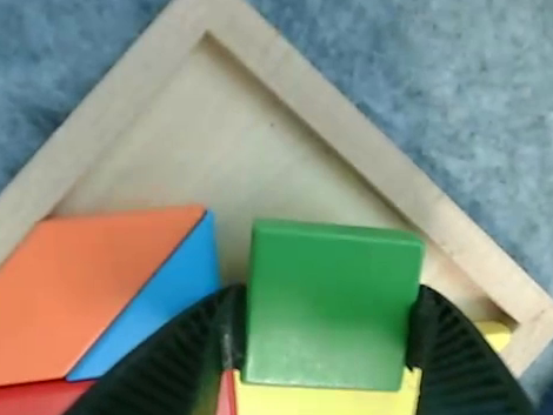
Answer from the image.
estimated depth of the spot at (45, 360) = 11.7cm
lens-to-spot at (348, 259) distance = 10.7cm
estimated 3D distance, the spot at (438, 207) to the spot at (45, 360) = 9.4cm
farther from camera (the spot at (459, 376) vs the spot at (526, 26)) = the spot at (526, 26)
